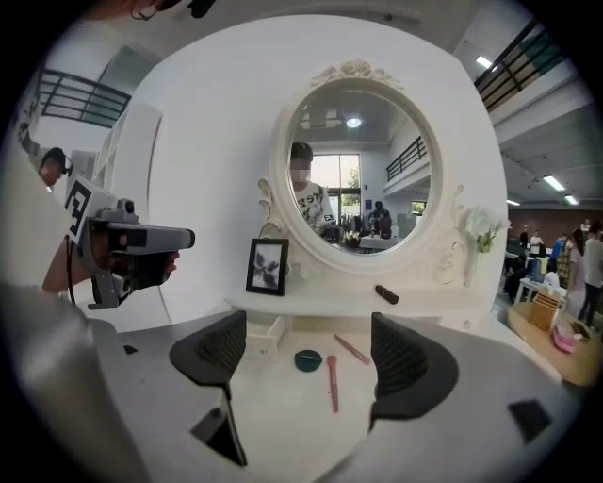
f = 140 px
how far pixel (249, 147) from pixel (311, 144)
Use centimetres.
23.2
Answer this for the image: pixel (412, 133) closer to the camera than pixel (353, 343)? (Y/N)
N
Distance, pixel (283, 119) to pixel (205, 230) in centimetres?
51.8
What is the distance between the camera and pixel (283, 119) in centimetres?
35.3
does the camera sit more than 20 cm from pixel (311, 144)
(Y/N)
Y
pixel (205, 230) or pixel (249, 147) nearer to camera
pixel (249, 147)
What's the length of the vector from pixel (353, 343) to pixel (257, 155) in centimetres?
64.8
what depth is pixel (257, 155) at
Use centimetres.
44.5
